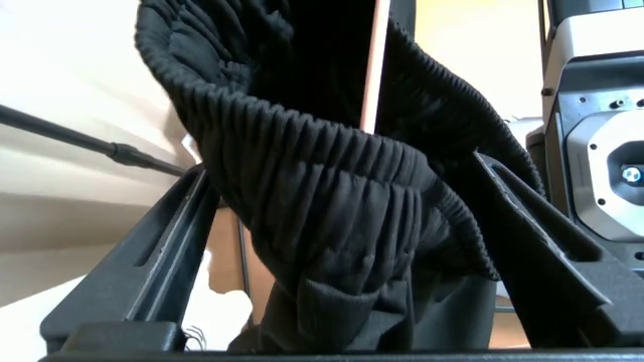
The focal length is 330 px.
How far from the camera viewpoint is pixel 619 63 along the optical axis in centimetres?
37.3

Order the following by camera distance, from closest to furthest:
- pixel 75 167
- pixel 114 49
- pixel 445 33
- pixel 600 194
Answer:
pixel 600 194, pixel 75 167, pixel 114 49, pixel 445 33

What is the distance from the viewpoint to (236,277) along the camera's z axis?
1.282m

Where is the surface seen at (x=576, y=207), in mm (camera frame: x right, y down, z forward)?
(288, 33, 369)

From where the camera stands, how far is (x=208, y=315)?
74.8 cm

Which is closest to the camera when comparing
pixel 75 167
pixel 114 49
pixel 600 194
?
pixel 600 194

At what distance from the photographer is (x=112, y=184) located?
91.2 cm

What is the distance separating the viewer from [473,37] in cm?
129.4

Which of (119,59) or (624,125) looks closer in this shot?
(624,125)

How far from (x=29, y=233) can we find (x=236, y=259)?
0.722 meters

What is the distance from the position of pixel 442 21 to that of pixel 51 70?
131.3 cm

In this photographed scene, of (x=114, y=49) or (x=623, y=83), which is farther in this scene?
(x=114, y=49)

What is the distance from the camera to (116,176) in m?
0.935

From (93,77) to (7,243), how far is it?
1.570 ft

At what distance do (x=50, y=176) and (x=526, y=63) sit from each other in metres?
1.556

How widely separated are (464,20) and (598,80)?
1.090 metres

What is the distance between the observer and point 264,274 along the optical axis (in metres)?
1.273

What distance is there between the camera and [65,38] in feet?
2.583

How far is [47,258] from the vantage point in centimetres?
68.2

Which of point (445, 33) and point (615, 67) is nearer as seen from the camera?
point (615, 67)

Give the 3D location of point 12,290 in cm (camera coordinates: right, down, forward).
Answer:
(-57.1, 20.6, 58.9)

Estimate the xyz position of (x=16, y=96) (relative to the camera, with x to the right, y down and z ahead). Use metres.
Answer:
(-0.623, -0.167, 0.652)

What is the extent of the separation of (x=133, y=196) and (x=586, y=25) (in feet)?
3.585
